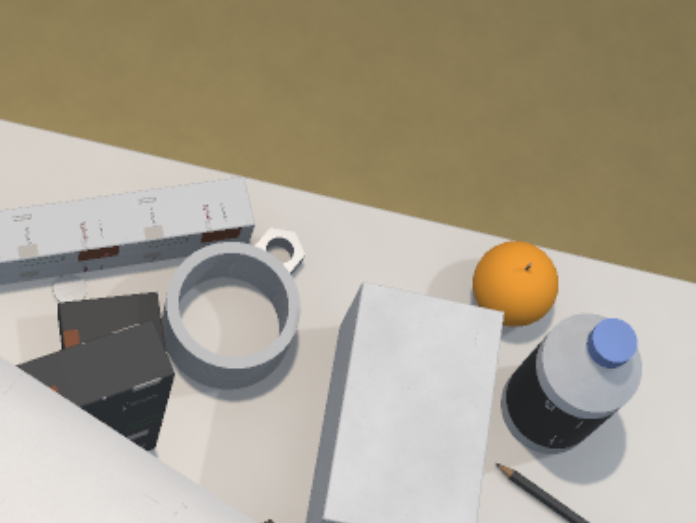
> Work out how far the surface at (324,79) is from the camera's viewpoint. (Unit: feet)
The surface at (324,79) sits about 7.7 feet away.
> Work out how far the surface at (311,88) is from the camera's viewpoint. (Unit: feet)
The surface at (311,88) sits about 7.6 feet away.
> Work out how far the box @ (404,430) is from the camera's viewpoint. (Unit: feet)
The box @ (404,430) sits about 3.5 feet away.
> Work out how far the pencil @ (564,510) is from the camera's viewpoint. (Unit: feet)
The pencil @ (564,510) sits about 3.8 feet away.
> Work out how far the surface at (270,108) is from the camera's viewpoint. (Unit: feet)
The surface at (270,108) sits about 7.5 feet away.
> Work out how far the bottle @ (572,382) is from the camera's viewpoint. (Unit: feet)
The bottle @ (572,382) sits about 3.5 feet away.
> The bottle @ (572,382) from the surface at (324,79), distance, in feet?
Roughly 4.4 feet.
